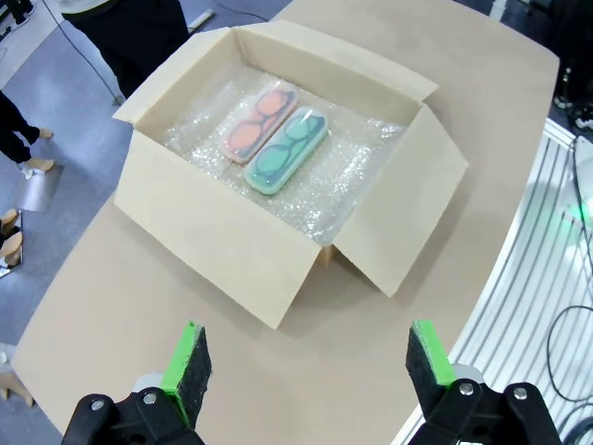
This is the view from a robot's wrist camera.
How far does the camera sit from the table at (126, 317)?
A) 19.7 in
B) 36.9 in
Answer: A)
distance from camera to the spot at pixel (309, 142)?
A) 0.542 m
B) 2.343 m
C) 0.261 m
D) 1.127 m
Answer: A)
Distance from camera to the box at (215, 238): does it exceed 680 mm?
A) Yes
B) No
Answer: B)
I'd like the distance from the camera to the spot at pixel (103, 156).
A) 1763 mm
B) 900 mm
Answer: A)
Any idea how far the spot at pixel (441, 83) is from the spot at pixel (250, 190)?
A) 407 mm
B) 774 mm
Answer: A)
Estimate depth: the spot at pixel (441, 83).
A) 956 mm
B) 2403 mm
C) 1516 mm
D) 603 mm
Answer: D)
